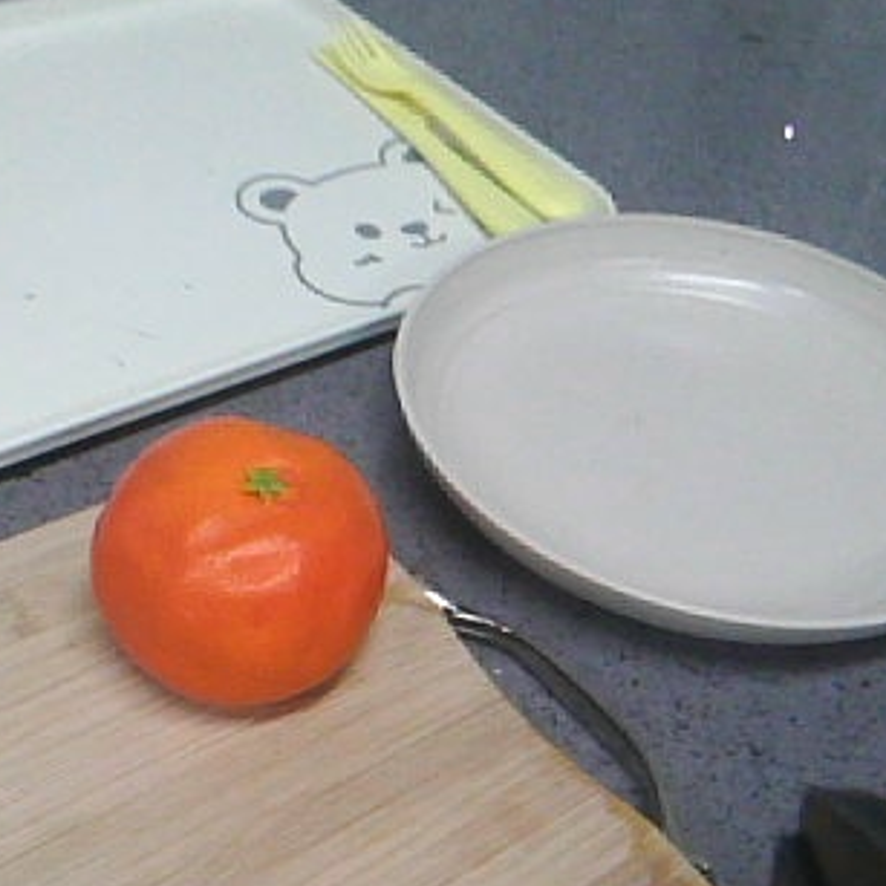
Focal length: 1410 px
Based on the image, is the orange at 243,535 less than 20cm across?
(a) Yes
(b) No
a
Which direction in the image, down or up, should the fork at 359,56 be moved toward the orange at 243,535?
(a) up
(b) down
b
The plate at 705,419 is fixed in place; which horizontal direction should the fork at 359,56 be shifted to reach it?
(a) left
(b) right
b
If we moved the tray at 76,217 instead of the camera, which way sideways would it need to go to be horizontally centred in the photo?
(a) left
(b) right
b
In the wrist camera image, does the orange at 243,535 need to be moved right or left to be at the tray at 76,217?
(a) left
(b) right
a
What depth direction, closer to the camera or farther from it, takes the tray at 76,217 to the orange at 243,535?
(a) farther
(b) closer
b
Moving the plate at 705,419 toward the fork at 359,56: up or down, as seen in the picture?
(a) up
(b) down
a
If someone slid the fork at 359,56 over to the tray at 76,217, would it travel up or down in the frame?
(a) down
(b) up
a
